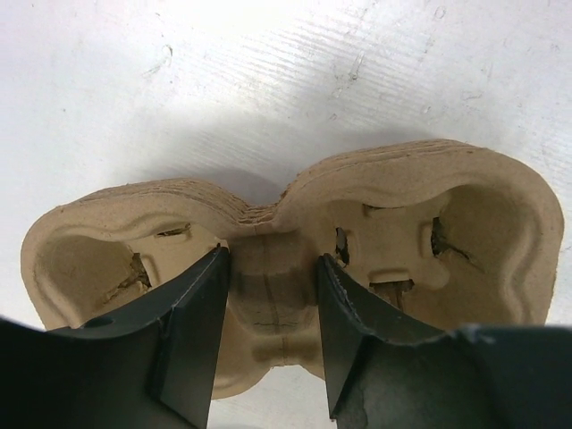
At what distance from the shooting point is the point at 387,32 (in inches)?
6.71

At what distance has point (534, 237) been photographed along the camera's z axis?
0.400 feet

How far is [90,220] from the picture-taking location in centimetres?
14.3

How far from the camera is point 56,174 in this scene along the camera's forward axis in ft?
0.706

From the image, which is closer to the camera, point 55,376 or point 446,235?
point 55,376

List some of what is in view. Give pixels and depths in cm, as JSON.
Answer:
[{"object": "brown pulp cup carrier", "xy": [464, 231], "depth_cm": 15.1}]

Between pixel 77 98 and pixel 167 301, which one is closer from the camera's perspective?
pixel 167 301

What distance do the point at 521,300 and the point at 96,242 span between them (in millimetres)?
185

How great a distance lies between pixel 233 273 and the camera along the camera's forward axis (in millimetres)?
142

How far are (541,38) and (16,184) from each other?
0.304 m

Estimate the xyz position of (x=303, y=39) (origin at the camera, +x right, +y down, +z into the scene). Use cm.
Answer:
(1.0, -9.0, 17.6)

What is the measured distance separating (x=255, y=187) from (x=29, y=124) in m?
0.140

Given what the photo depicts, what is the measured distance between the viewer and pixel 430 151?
0.391 feet

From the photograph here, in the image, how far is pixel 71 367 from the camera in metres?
0.044

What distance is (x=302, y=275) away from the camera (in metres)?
0.139

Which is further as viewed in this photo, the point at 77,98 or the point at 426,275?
the point at 77,98

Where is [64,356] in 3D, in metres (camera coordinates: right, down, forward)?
(-0.027, 0.017, 0.043)

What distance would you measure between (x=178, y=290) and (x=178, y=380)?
2.7cm
